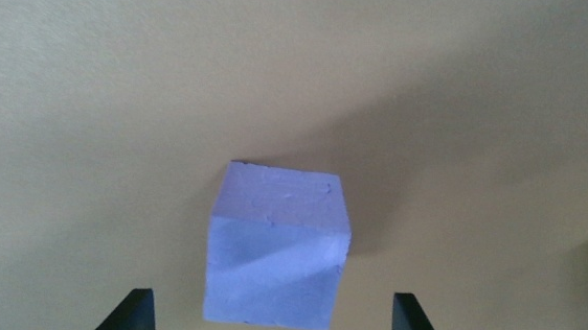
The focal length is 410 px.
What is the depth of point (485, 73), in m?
0.207
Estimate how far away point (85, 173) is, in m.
0.224
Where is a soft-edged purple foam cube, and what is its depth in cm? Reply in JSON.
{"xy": [274, 244], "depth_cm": 17.7}
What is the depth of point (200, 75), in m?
0.204
